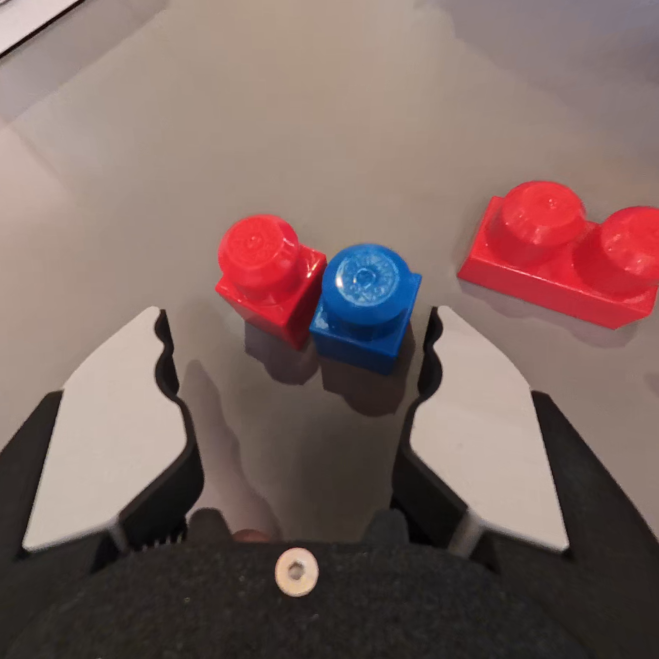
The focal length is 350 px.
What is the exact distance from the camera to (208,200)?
0.605 feet

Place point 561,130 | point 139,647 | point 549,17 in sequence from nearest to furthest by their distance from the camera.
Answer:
point 139,647
point 561,130
point 549,17

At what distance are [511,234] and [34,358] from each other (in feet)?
0.726

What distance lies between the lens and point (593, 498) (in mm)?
66

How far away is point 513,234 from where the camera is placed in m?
0.128

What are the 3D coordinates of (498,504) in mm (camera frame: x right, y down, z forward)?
(29, 31, 64)

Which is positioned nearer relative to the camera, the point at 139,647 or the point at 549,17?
the point at 139,647

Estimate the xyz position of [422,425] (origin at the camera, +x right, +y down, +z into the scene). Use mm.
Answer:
(20, 21, 78)

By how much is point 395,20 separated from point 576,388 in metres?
0.223

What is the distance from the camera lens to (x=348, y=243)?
0.171 metres

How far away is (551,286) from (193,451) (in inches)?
5.43

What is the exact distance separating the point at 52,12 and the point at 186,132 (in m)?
0.166

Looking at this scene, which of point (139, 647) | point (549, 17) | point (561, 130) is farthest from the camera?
point (549, 17)

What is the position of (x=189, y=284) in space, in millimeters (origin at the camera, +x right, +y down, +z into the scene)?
(-71, -23, 171)

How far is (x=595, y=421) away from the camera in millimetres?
141

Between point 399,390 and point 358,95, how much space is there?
163 mm

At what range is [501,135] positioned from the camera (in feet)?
0.595

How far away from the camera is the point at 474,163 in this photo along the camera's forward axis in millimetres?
178

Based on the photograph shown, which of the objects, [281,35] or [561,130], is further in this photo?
[281,35]

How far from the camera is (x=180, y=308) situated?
0.550ft

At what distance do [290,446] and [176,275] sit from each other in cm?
10.2

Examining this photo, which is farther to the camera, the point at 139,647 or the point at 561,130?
the point at 561,130

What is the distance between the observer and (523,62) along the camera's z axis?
0.633 feet
